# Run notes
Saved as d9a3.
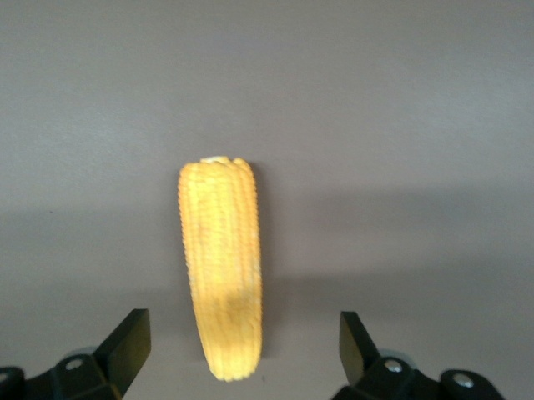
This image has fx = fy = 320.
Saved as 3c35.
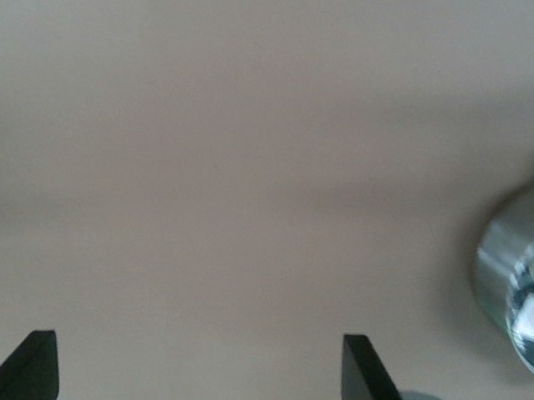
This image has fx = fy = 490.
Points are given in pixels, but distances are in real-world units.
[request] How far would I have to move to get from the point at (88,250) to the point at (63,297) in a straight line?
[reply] 7.4 centimetres
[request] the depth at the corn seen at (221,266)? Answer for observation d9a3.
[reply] 20.5 centimetres
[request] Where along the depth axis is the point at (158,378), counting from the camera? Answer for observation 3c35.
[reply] 63.4 centimetres
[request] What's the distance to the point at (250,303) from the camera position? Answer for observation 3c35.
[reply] 60.2 centimetres
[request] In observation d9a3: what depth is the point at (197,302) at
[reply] 21.5 centimetres
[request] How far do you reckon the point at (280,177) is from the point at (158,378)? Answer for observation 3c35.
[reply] 31.2 centimetres
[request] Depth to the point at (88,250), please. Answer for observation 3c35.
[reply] 56.2 centimetres
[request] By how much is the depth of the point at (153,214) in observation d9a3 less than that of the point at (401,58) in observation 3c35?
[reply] 26.2 centimetres
